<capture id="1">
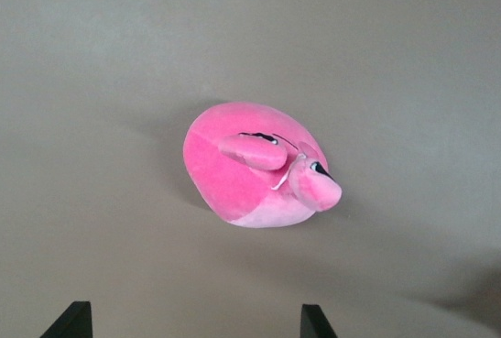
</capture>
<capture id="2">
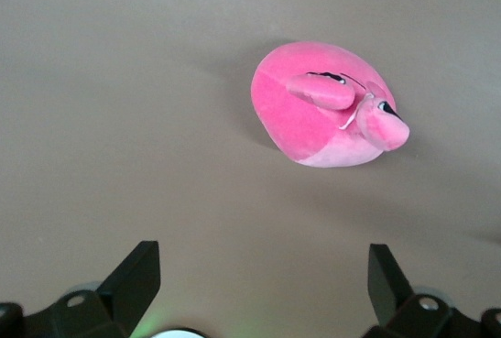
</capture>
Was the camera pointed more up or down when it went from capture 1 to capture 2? down
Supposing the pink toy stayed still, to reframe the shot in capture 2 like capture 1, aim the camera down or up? up
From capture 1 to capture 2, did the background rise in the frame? yes
